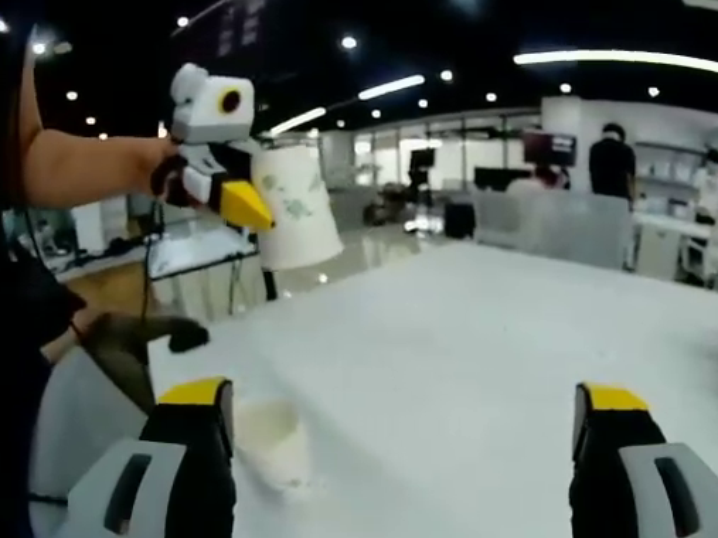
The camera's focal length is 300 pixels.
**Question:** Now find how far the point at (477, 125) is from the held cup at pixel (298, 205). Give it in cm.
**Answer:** 601 cm

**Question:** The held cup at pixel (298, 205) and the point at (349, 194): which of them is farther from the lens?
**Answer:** the point at (349, 194)

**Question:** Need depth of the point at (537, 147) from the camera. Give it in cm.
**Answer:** 239 cm

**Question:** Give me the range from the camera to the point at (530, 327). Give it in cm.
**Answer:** 53 cm

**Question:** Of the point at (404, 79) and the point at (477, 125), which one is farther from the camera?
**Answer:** the point at (477, 125)

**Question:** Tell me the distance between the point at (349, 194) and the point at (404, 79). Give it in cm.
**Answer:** 235 cm

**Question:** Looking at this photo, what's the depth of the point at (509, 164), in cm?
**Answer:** 493 cm

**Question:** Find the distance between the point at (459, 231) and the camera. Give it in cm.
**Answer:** 446 cm

